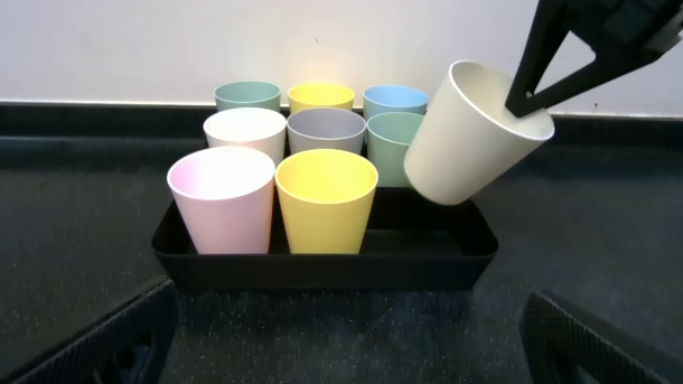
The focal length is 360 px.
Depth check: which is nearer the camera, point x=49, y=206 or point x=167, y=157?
point x=49, y=206

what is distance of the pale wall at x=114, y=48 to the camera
~420 millimetres

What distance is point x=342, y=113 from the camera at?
~364 millimetres

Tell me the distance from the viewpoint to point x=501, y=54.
~458 millimetres

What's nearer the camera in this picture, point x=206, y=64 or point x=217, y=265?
point x=217, y=265

